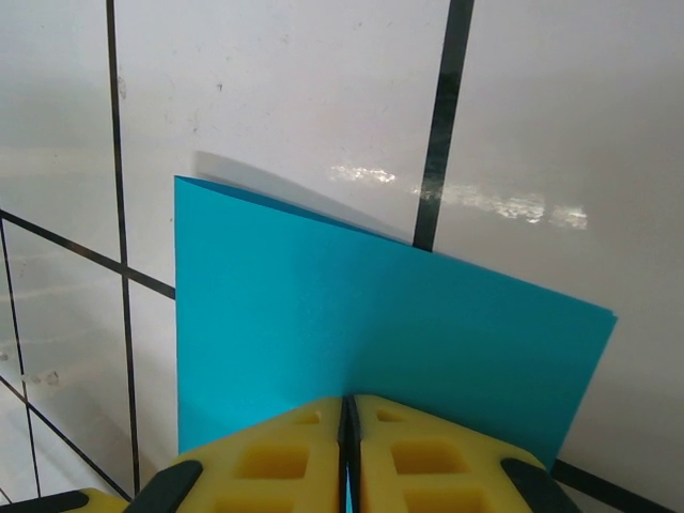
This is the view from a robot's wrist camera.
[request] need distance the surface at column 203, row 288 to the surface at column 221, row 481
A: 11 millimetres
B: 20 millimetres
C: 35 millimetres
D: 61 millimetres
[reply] D
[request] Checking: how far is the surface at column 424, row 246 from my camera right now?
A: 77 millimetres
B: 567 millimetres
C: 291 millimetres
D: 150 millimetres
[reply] A
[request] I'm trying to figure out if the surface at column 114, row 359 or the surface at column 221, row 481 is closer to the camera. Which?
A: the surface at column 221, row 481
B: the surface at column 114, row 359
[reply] A
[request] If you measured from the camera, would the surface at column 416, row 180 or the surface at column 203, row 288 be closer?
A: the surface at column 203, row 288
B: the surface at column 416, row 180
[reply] B
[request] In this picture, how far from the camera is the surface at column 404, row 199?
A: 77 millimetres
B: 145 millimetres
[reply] A
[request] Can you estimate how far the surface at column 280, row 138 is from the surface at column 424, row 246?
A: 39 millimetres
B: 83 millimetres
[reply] A
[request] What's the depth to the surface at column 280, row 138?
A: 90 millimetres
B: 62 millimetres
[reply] A
